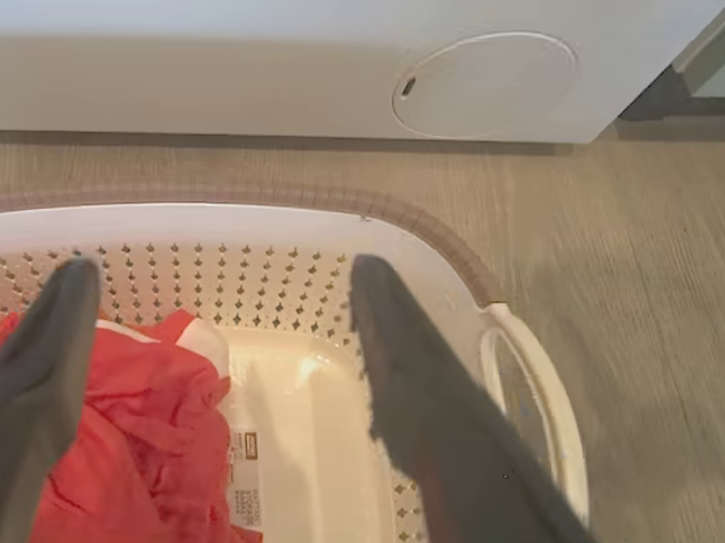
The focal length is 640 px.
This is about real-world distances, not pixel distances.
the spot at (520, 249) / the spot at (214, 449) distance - 11 in
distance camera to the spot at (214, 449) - 12 in
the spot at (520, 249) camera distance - 19 in
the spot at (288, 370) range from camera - 16 in
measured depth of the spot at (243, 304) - 15 in
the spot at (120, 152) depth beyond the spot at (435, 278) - 6 in
